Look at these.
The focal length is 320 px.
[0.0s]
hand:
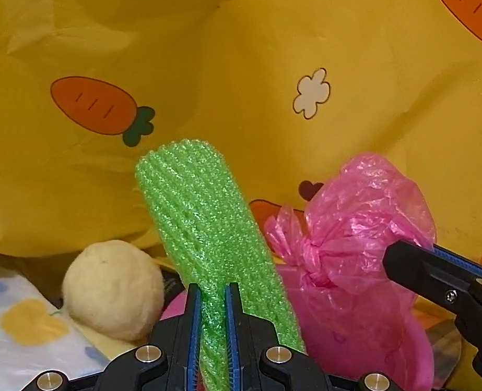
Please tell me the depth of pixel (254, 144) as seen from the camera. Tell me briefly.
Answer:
Roughly 470 mm from the viewpoint.
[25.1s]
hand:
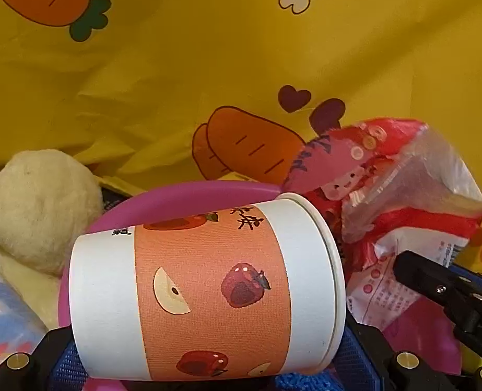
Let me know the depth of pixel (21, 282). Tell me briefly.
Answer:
Depth: 256 mm.
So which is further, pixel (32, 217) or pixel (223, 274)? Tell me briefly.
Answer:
Pixel (32, 217) is more distant.
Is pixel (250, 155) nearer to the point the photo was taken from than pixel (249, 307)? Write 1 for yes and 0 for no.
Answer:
0
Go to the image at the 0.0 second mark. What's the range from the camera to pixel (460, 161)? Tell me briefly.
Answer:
Looks like 326 mm.
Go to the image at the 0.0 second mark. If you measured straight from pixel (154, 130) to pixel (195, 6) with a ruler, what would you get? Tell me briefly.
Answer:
Straight line: 212 mm.
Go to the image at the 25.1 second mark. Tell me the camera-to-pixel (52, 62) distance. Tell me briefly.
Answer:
It's 329 mm away.
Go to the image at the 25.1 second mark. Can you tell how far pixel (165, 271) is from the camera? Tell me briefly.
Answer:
It's 86 mm away.
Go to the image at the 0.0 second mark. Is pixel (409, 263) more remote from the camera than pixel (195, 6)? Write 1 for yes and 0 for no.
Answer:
0
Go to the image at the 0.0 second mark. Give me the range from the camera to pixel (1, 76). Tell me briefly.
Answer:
Looks like 297 mm.
